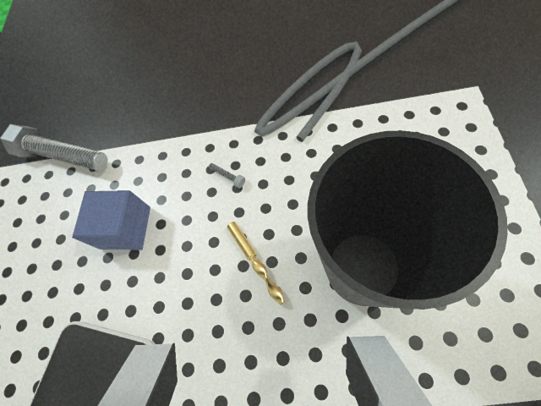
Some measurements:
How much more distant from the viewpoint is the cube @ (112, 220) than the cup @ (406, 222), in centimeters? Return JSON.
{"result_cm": 3.5}

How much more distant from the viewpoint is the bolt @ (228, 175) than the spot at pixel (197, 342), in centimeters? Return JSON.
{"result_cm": 3.8}

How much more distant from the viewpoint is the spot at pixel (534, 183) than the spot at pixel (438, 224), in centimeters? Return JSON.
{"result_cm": 7.0}

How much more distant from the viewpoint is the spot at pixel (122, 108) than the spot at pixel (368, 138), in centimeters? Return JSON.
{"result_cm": 16.8}

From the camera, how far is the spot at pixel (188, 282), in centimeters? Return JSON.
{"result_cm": 23.1}

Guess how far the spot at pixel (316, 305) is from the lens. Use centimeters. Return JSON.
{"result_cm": 21.4}

